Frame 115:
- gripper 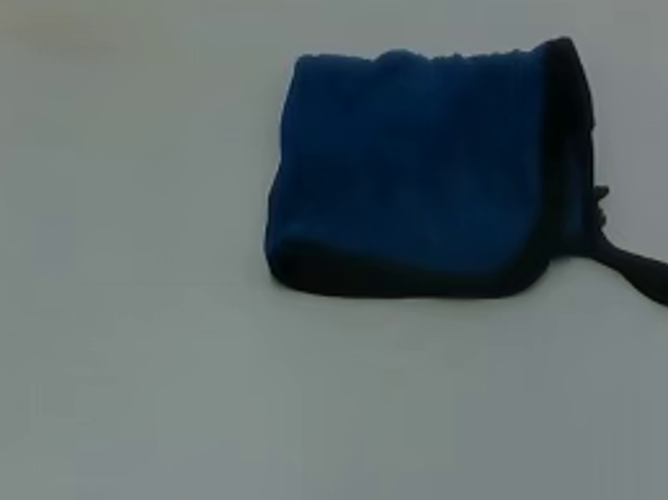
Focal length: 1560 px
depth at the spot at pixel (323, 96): 0.611 meters
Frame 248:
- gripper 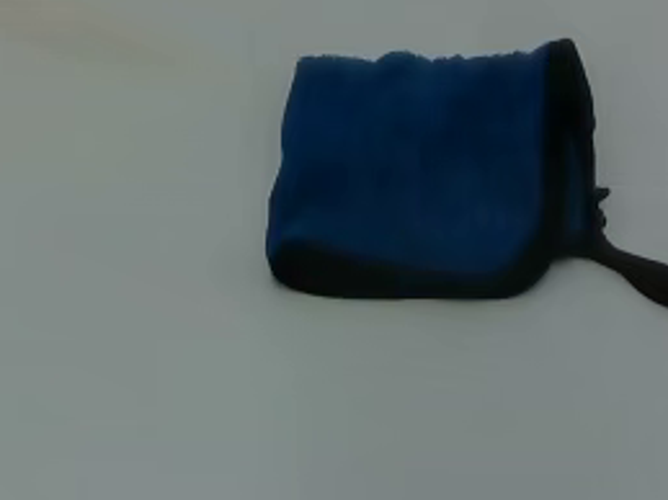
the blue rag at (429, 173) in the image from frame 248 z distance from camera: 0.593 meters
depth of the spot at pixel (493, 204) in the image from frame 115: 0.582 meters
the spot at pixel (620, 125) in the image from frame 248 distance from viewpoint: 0.623 meters
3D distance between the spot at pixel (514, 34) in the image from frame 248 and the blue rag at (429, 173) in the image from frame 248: 0.089 meters
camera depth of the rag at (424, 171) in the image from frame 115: 0.593 meters
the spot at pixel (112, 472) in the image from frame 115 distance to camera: 0.525 meters
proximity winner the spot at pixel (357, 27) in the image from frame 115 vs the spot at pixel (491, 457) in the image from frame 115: the spot at pixel (491, 457) in the image from frame 115
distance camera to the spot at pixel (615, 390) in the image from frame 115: 0.550 meters
